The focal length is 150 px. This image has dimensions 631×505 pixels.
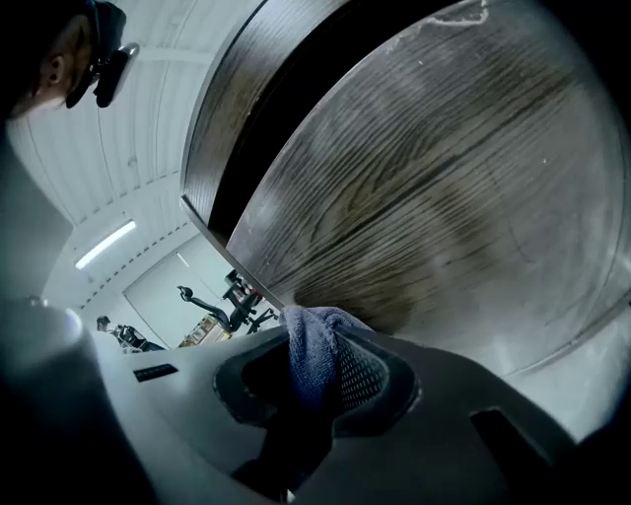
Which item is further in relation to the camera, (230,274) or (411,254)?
(230,274)

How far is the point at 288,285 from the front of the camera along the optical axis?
13.4 cm

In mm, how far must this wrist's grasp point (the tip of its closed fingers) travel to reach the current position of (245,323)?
2085

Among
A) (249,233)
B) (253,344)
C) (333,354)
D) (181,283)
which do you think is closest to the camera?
(253,344)

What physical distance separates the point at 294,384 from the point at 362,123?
0.143 metres

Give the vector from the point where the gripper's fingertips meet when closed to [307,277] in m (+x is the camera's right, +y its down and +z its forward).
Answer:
(-0.001, -0.032, 0.013)

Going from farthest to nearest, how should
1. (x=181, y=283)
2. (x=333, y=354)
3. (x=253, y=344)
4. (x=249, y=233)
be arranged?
(x=181, y=283) → (x=249, y=233) → (x=333, y=354) → (x=253, y=344)

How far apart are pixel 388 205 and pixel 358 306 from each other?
82mm

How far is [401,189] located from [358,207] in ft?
0.077

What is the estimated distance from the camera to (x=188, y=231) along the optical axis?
3.318 metres

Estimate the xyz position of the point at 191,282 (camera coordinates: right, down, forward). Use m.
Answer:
(-3.179, 0.779, 3.123)

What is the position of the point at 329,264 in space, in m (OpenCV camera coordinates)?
(0.009, 0.009, 0.103)

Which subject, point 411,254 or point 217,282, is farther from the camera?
point 217,282

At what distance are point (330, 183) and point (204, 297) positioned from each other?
440.7cm

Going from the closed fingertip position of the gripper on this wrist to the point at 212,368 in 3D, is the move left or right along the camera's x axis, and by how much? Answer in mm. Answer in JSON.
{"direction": "left", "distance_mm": 37}

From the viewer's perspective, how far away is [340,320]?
0.102 metres

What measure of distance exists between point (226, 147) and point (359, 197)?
0.093m

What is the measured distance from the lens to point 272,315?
1.925 m

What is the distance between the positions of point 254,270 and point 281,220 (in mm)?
71

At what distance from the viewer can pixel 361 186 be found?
6.9cm

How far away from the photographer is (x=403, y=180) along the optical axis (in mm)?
60

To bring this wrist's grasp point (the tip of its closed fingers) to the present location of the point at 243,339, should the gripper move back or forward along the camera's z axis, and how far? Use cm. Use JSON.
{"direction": "back", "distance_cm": 4.0}

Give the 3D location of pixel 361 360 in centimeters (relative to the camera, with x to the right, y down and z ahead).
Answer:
(2.4, 5.9, 6.9)

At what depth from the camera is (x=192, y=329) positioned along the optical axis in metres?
2.698

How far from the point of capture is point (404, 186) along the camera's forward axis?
0.061 m

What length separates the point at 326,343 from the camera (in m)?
0.088
